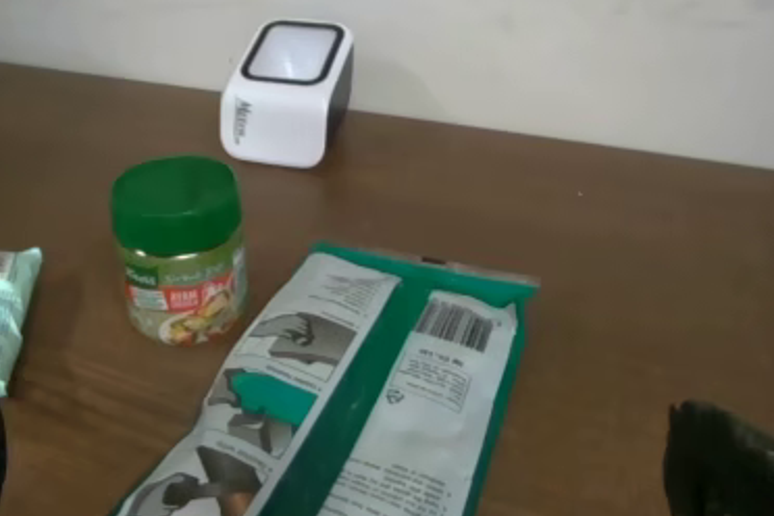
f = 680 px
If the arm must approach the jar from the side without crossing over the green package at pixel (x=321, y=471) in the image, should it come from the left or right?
left
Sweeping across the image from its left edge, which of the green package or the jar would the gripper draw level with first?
the jar
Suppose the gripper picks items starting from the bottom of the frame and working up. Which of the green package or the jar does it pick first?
the green package
